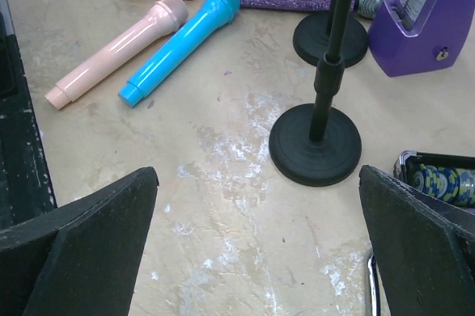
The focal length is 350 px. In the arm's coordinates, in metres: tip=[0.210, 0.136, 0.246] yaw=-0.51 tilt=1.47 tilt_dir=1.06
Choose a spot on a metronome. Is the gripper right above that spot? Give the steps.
Metronome: pixel (428, 6)
Spot straight below the gripper: (262, 309)
Error right in the picture ≈ 0.200 m
Error up in the picture ≈ 0.300 m
Picture right, in the arm's axes = (cos(yaw), sin(yaw)) = (cos(-0.51), sin(-0.51)) = (0.873, -0.488)
Picture up, in the arm's axes = (-sin(yaw), cos(yaw)) = (0.488, 0.873)
Move = error right · picture right + error up · picture up = 0.200 · (0.873, -0.488) + 0.300 · (0.488, 0.873) = (0.321, 0.164) m
New position = tip + move = (0.210, 0.136) + (0.321, 0.164) = (0.531, 0.300) m
Length of the move = √(0.321² + 0.164²) = 0.360 m
Lined up (within 0.02 m)? 0.360 ≥ 0.02, so no
